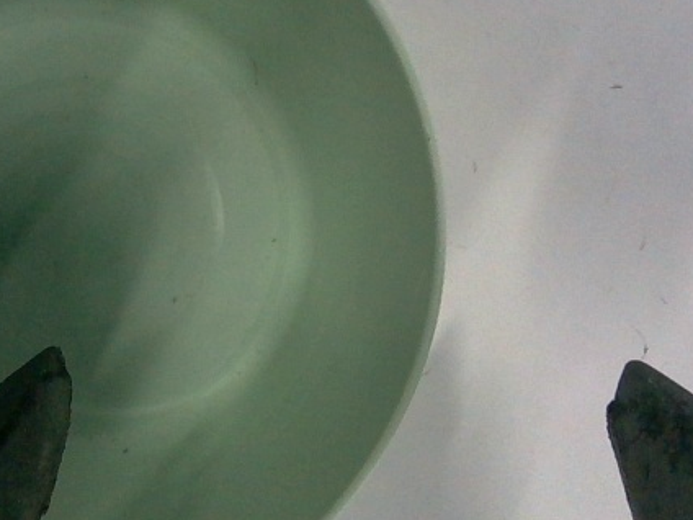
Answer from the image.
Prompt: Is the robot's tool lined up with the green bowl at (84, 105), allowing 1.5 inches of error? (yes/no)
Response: No.

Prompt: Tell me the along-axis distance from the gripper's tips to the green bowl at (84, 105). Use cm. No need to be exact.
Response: Estimated 5 centimeters.

